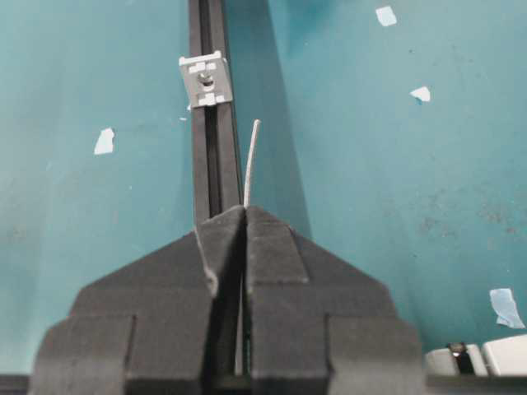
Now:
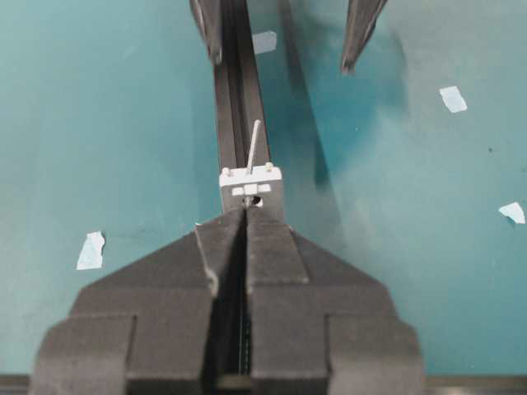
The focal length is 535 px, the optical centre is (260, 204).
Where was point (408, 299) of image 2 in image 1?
[334, 157]
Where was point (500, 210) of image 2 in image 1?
[411, 93]
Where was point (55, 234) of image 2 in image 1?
[76, 131]
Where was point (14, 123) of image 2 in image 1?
[42, 58]
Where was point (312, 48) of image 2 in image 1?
out of view
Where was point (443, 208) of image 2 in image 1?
[368, 95]
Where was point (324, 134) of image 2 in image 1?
[280, 49]
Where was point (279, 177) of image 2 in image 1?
[220, 54]
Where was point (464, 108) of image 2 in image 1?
[394, 21]
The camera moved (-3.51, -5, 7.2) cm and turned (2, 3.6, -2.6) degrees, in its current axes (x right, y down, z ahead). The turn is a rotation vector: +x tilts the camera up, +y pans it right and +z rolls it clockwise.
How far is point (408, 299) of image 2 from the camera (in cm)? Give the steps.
In image 1: (334, 157)
Lens distortion: small
With the camera's turn undone = (334, 157) rotated by (-2, -3.6, 2.6) degrees = (301, 179)
Parallax in y = 179 - 299 = -120 px
Pixels from centre = 179 - 204 = -25 px
Depth = (focal length · move down - pixels from centre · move ahead) / parallax = (535 · (-5) - (-25) · 7.2) / (-120) = (-2675 - (-180)) / (-120) = -2495 / (-120) = 20.8 cm
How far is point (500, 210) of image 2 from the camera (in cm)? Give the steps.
In image 1: (411, 93)
Lens distortion: small
With the camera's turn undone = (411, 93) rotated by (-2, -3.6, 2.6) degrees = (379, 120)
Parallax in x = 379 - 500 = -121 px
Pixels from centre = 379 - 260 = 119 px
Depth = (focal length · move right - pixels from centre · move ahead) / parallax = (535 · (-3.51) - 119 · 7.2) / (-121) = (-1877.85 - 856.8) / (-121) = -2734.65 / (-121) = 22.6 cm
